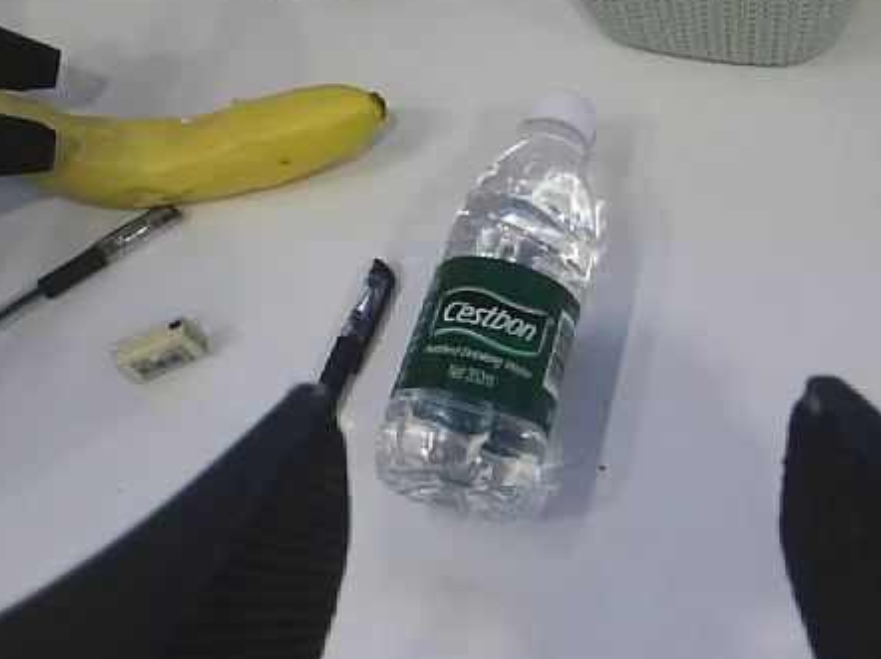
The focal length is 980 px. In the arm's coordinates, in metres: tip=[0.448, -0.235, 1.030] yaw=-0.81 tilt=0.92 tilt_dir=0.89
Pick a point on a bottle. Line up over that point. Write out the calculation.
Bottle: at (465, 439)
Spot straight below the gripper: (667, 604)
Gap right in the picture ≈ -0.063 m
Gap up in the picture ≈ 0.049 m
Picture right, in the arm's axes = (cos(yaw), sin(yaw)) = (cos(-0.81), sin(-0.81)) = (0.689, -0.724)
Picture up, in the arm's axes = (-sin(yaw), cos(yaw)) = (0.724, 0.689)
Move = gap right * picture right + gap up * picture up = -0.063 * (0.689, -0.724) + 0.049 * (0.724, 0.689) = (-0.008, 0.079) m
New position = tip + move = (0.448, -0.235) + (-0.008, 0.079) = (0.440, -0.156) m
Length of the move = sqrt((-0.008)^2 + 0.079^2) = 0.079 m
Lined up before the move (within 0.02 m)? 0.079 >= 0.02, so no
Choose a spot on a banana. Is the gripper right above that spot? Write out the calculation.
Banana: at (114, 162)
Spot straight below the gripper: (667, 604)
Gap right in the picture ≈ -0.237 m
Gap up in the picture ≈ 0.192 m
Picture right, in the arm's axes = (cos(yaw), sin(yaw)) = (cos(-0.81), sin(-0.81)) = (0.689, -0.724)
Picture up, in the arm's axes = (-sin(yaw), cos(yaw)) = (0.724, 0.689)
Move = gap right * picture right + gap up * picture up = -0.237 * (0.689, -0.724) + 0.192 * (0.724, 0.689) = (-0.024, 0.304) m
New position = tip + move = (0.448, -0.235) + (-0.024, 0.304) = (0.424, 0.069) m
Length of the move = sqrt((-0.024)^2 + 0.304^2) = 0.305 m
Lined up (within 0.02 m)? 0.305 >= 0.02, so no
